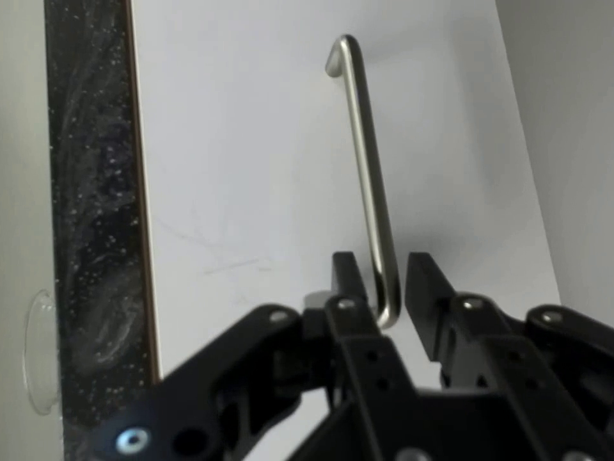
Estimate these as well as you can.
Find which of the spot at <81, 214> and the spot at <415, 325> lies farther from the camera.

the spot at <81, 214>

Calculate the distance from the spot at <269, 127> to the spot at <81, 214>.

3.9 inches

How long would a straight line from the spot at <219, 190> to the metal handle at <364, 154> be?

2.2 inches

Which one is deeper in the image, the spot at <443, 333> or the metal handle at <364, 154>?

the metal handle at <364, 154>

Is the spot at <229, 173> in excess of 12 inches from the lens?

nope

